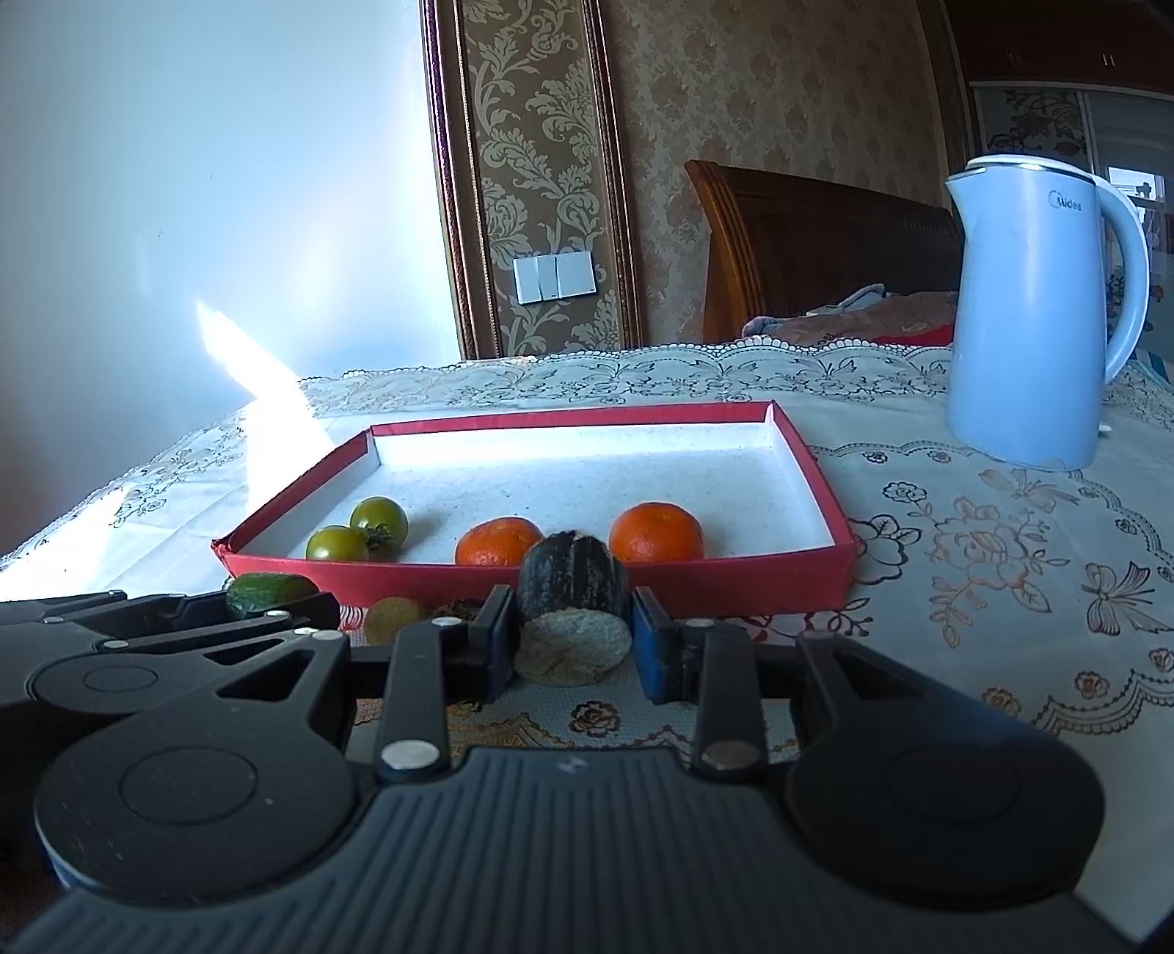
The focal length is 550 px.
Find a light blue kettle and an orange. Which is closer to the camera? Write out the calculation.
Light blue kettle: pixel (1033, 365), depth: about 28.1 cm
Orange: pixel (650, 531), depth: about 23.3 cm
Depths: 23.3 < 28.1
Answer: orange
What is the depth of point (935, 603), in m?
0.200
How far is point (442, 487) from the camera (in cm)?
37.8
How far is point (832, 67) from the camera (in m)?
1.371
